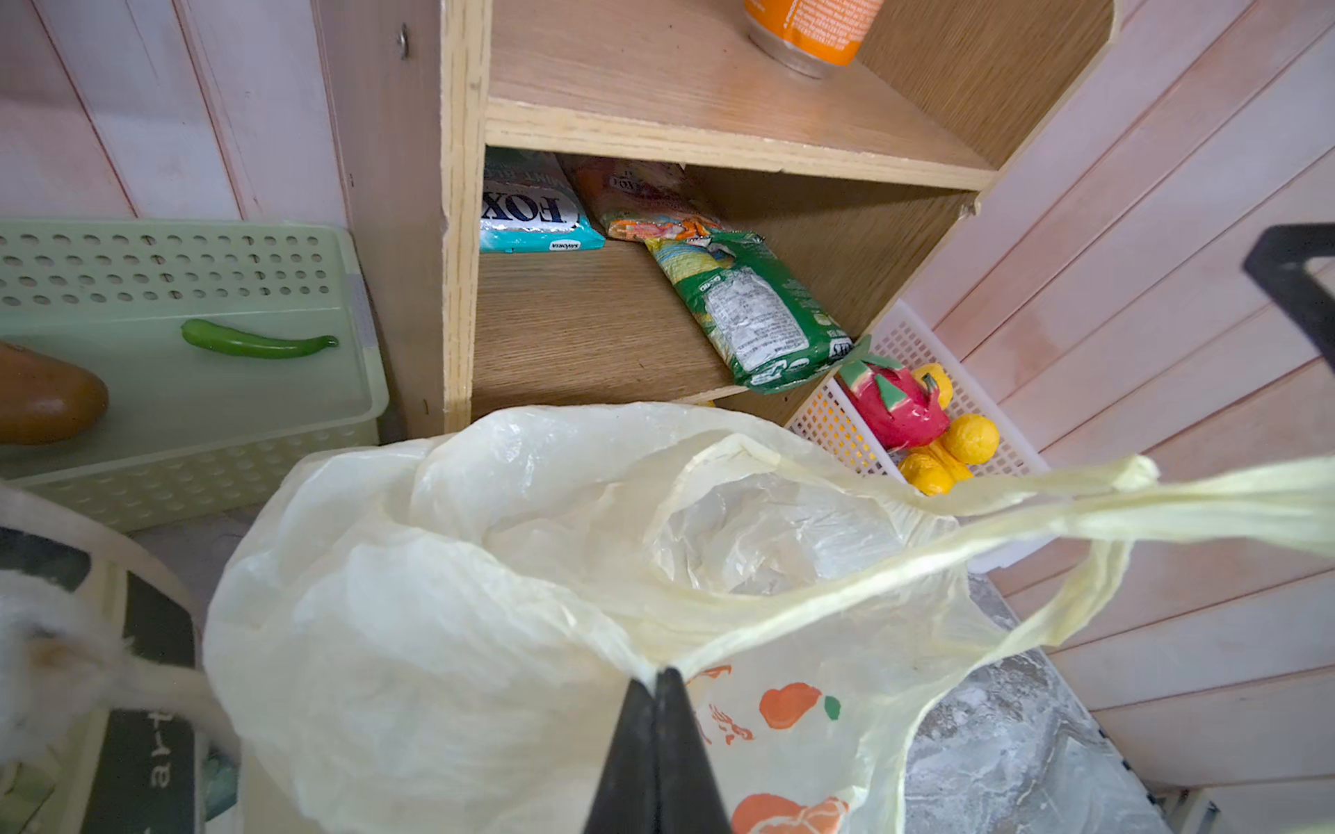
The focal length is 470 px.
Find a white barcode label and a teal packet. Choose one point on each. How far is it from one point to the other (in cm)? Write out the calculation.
White barcode label: at (758, 325), depth ≈ 31.4 cm
Teal packet: at (535, 218), depth ≈ 31.4 cm
Offset across the image ≈ 16.5 cm
Depth offset = 31.4 − 31.4 = 0.0 cm
Total distance = √(offset across the image² + depth offset²) = √(16.5² + 0.0²) = 16.5 cm
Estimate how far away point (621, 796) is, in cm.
6.3
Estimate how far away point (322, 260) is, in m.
0.422
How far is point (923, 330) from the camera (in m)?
0.633
